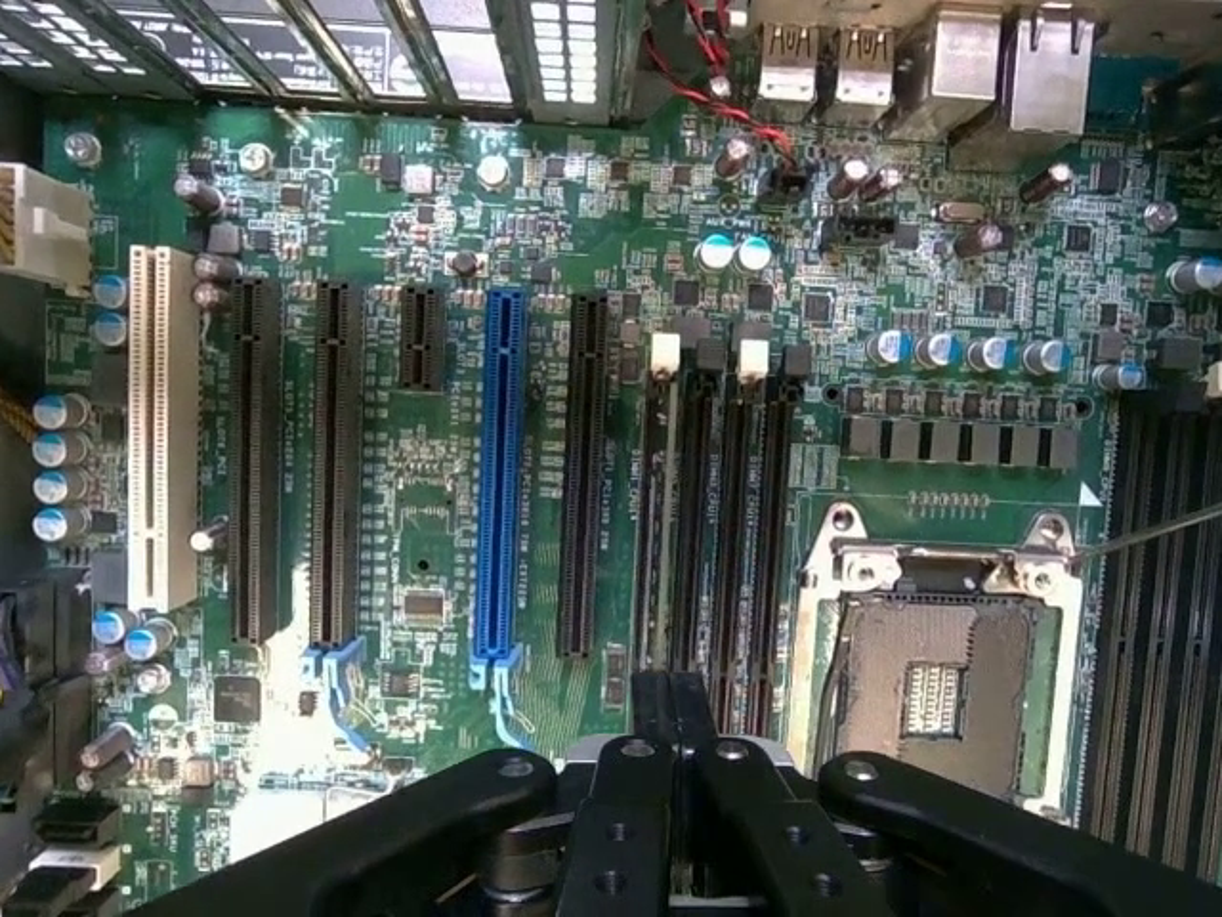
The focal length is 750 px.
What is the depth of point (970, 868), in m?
0.087
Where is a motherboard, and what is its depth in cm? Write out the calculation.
Position in the image: (485, 421)
Edge pixels: (76, 502), (1112, 464)
Apparent size = sqrt((1112 - 76)^2 + (502 - 464)^2) = 1037 px
True size ≈ 26.6 cm
Depth = focal length * true size / apparent size = 750 * 26.6 / 1037 = 19.2 cm
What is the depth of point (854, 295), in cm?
19.0
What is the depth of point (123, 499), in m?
0.188
